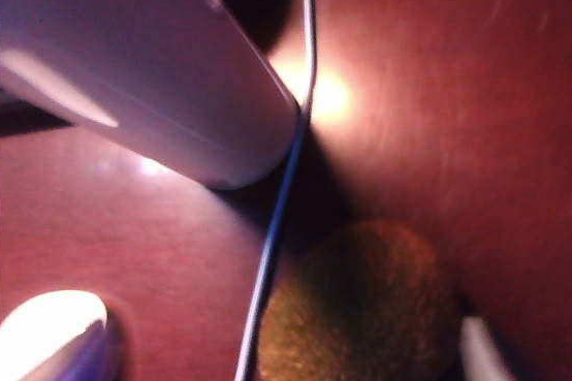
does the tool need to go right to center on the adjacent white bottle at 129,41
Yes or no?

no

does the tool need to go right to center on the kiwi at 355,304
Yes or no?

yes

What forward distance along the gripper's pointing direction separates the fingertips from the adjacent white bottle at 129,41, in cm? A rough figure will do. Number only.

5

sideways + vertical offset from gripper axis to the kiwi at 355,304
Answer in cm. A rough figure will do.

right 2, down 4

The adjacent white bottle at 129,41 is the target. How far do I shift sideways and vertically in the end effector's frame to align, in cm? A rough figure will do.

left 4, up 4

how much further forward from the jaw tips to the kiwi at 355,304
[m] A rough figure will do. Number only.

0.04

